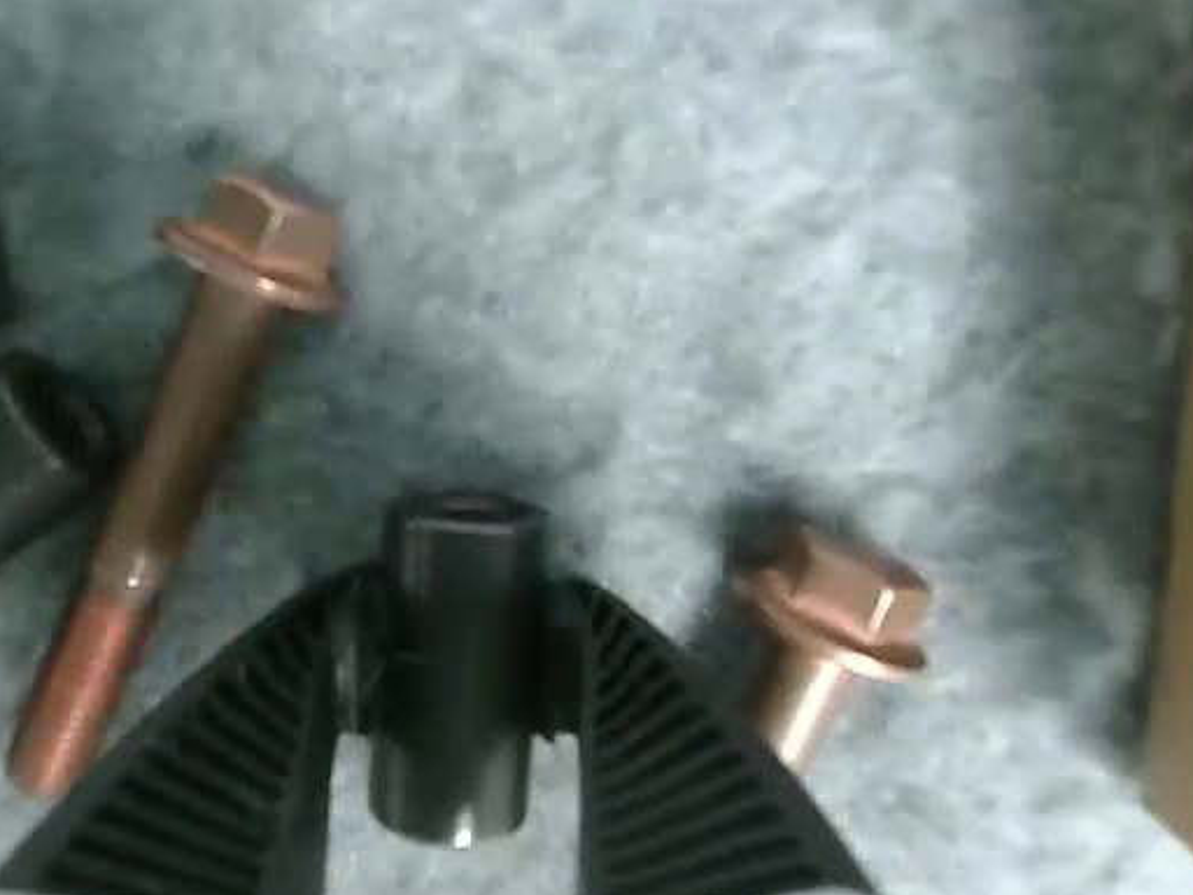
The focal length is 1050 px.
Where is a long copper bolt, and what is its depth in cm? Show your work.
Position in the image: (844, 607)
Edge pixels: (757, 682), (900, 562)
Apparent size = √((900 - 757)² + (682 - 562)²) = 187 px
Actual size ≈ 1.9 cm
Distance from the camera = focal length · actual size / apparent size = 1050 · 1.9 / 187 = 10.7 cm
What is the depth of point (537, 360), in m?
0.116
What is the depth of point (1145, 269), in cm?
11.0
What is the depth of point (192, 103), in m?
0.116
